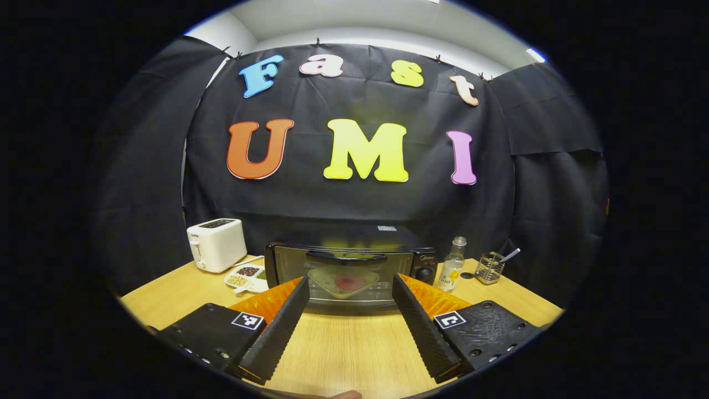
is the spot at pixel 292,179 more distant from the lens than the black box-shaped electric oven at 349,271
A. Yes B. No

A. Yes

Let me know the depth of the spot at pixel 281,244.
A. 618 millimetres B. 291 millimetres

B. 291 millimetres

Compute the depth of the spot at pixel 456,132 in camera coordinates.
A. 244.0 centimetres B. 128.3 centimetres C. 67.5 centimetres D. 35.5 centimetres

C. 67.5 centimetres

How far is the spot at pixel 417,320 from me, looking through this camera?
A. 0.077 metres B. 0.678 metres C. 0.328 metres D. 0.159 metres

A. 0.077 metres

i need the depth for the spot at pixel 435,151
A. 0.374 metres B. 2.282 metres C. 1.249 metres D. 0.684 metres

D. 0.684 metres

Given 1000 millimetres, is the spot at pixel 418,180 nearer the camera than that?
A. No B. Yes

B. Yes

